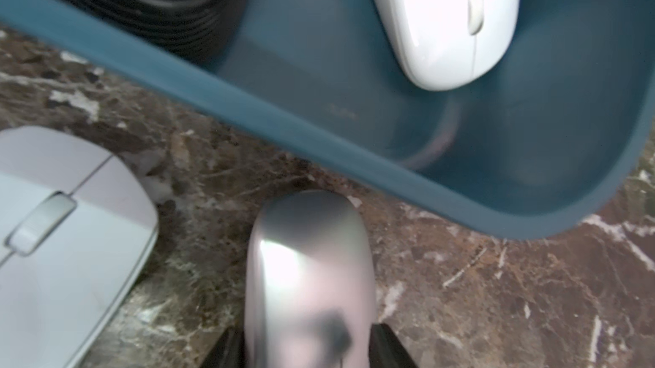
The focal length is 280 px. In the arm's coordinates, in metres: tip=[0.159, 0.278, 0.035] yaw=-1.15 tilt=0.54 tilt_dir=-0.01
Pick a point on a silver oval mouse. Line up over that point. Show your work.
Silver oval mouse: at (311, 309)
Where the gripper would land: (305, 343)
Error right in the image: about 0.001 m
Error up in the image: about 0.010 m
Image right, in the arm's axes = (cos(yaw), sin(yaw)) = (cos(-1.15), sin(-1.15)) = (0.408, -0.913)
Image up, in the arm's axes = (-sin(yaw), cos(yaw)) = (0.913, 0.408)
Move = error right * image right + error up * image up = 0.001 * (0.408, -0.913) + 0.010 * (0.913, 0.408) = (0.010, 0.003) m
New position = tip + move = (0.159, 0.278) + (0.010, 0.003) = (0.169, 0.281) m
Distance to move = sqrt(0.010^2 + 0.003^2) = 0.010 m
Lined up before the move (within 0.02 m)? 0.010 < 0.02, so yes
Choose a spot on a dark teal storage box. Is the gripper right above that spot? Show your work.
Dark teal storage box: at (308, 82)
Where the gripper would land: (305, 343)
Error right in the image: about 0.006 m
Error up in the image: about 0.089 m
Image right, in the arm's axes = (cos(yaw), sin(yaw)) = (cos(-1.15), sin(-1.15)) = (0.408, -0.913)
Image up, in the arm's axes = (-sin(yaw), cos(yaw)) = (0.913, 0.408)
Move = error right * image right + error up * image up = 0.006 * (0.408, -0.913) + 0.089 * (0.913, 0.408) = (0.084, 0.031) m
New position = tip + move = (0.159, 0.278) + (0.084, 0.031) = (0.243, 0.309) m
Distance to move = sqrt(0.084^2 + 0.031^2) = 0.090 m
Lined up (within 0.02 m)? 0.090 >= 0.02, so no
